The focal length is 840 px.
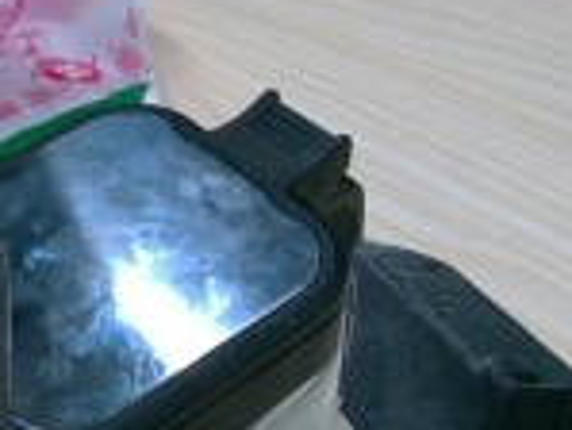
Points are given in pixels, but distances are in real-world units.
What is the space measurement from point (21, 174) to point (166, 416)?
67mm

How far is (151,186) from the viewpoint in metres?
0.169

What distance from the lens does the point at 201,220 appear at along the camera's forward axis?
16.2cm

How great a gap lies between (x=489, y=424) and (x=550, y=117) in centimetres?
26.4

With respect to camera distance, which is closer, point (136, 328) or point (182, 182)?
point (136, 328)

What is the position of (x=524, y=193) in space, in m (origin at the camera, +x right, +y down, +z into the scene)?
(0.075, -0.006, 0.294)

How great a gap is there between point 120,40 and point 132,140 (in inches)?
4.89

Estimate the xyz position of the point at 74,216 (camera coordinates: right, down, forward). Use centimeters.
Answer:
(-4.2, 0.0, 16.2)

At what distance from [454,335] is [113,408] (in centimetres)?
7.0

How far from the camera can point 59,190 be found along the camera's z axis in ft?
0.549

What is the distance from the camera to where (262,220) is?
0.162m

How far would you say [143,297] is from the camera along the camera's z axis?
0.148 meters

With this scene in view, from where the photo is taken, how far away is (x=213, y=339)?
14.3 cm

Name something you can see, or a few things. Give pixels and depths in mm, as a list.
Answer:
- lidded jar (140, 370): 138 mm

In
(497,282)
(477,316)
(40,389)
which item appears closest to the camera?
(477,316)

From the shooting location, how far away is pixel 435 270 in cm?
9.5

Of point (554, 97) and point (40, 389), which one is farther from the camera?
point (554, 97)

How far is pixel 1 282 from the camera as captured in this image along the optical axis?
0.293 ft
